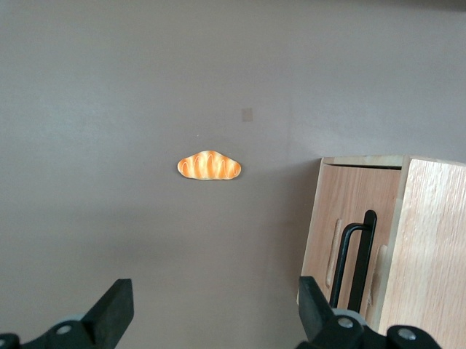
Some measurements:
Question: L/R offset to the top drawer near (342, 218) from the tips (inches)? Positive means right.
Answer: +8

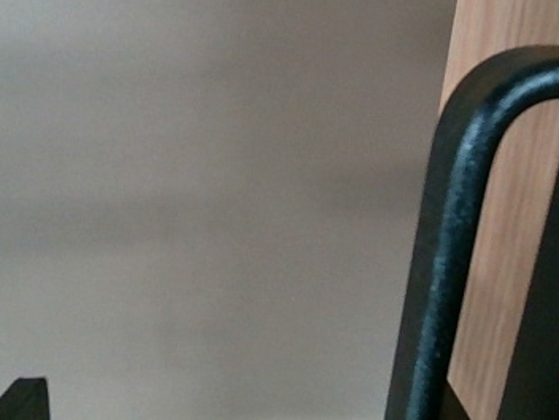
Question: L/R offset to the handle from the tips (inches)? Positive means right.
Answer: +2

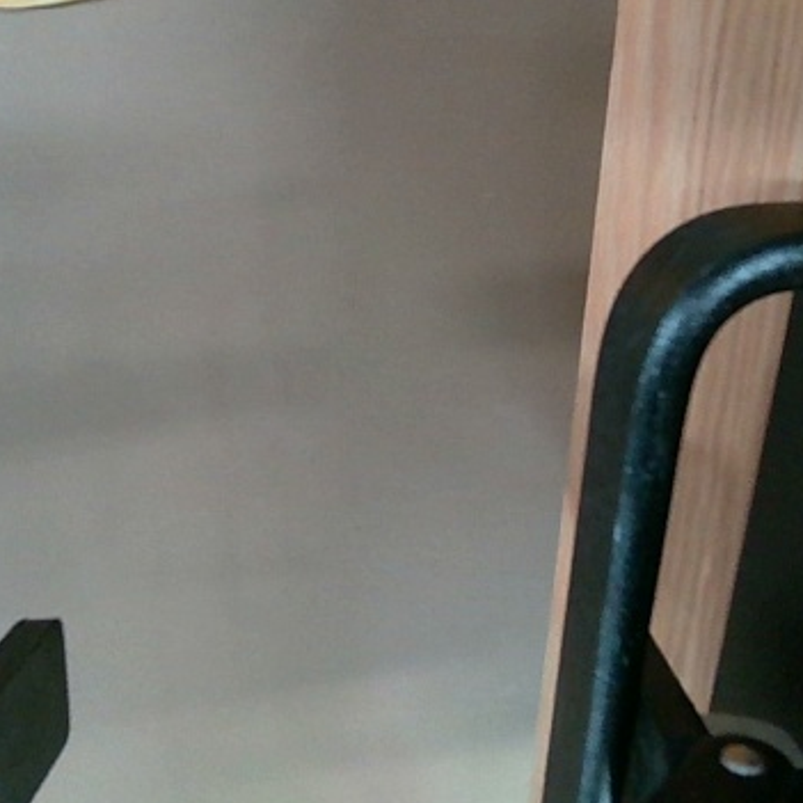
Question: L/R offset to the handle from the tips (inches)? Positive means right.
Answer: +2

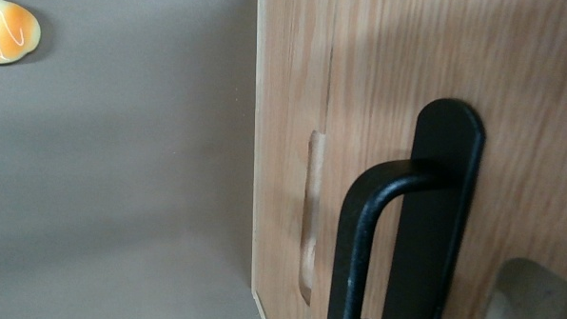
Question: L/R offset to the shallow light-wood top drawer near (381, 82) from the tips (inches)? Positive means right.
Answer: +2

